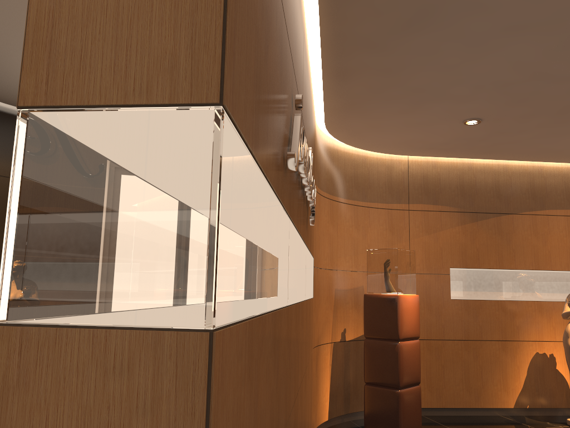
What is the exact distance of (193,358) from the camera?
835 millimetres

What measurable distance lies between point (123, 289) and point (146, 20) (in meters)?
0.51

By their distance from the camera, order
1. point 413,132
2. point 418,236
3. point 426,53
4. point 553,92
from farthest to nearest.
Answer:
point 418,236
point 413,132
point 553,92
point 426,53

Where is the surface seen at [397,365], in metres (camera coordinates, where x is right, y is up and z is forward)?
(1.18, -1.59, 5.17)

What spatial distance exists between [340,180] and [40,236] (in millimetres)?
5344

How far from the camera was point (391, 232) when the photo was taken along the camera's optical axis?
6.45m

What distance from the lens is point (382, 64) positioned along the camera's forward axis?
3940 millimetres

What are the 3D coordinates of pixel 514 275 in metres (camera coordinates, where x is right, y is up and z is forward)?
(3.04, -0.81, 6.53)

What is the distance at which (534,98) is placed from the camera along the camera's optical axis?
456 cm

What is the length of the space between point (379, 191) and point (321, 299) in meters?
1.79

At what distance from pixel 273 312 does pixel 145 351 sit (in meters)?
0.84

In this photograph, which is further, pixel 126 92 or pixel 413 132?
pixel 413 132

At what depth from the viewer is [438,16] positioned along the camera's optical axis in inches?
127

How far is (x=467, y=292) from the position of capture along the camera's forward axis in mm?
6437

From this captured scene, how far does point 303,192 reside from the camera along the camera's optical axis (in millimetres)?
3222

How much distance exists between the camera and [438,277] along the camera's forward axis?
6.43 meters

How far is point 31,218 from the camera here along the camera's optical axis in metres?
0.91

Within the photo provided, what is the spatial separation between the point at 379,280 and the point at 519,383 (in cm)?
255

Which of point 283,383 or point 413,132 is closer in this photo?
point 283,383

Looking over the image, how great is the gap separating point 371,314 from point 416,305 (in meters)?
0.52

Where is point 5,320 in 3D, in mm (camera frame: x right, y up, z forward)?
(-499, -191, 883)

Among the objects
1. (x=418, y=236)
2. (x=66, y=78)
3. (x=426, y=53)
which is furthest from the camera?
(x=418, y=236)
